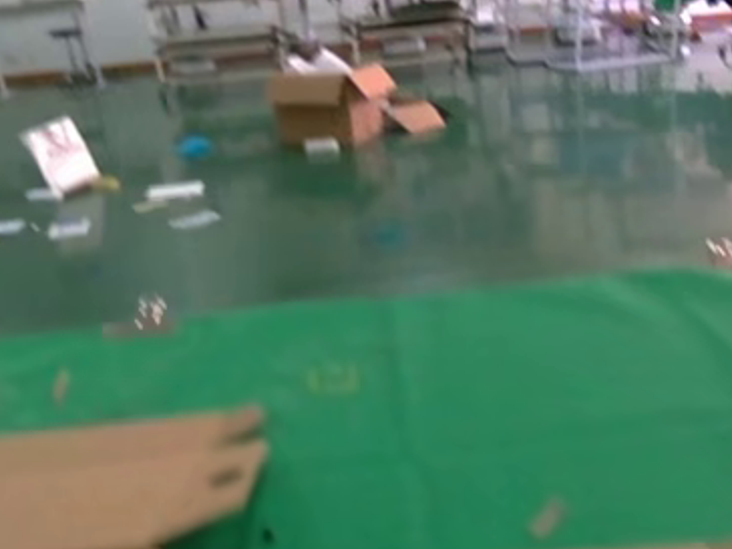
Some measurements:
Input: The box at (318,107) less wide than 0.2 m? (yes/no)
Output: no
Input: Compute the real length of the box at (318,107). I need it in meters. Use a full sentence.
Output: Lengthwise, the box at (318,107) comes in at around 0.62 m.
